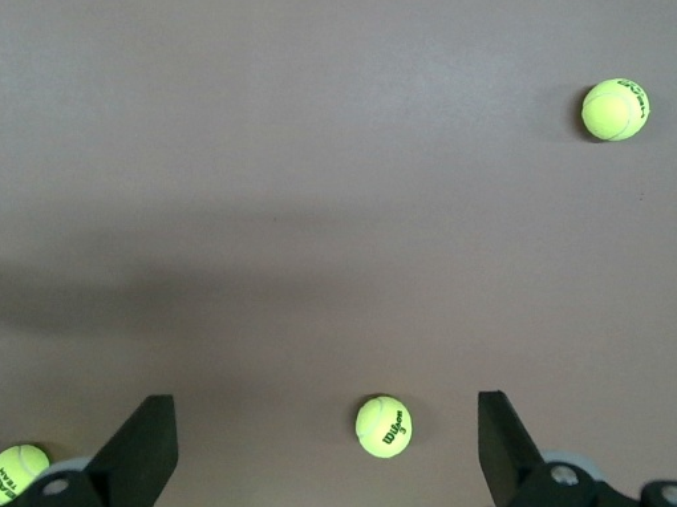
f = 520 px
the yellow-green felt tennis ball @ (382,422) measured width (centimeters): 6.4
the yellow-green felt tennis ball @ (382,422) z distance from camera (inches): 23.5
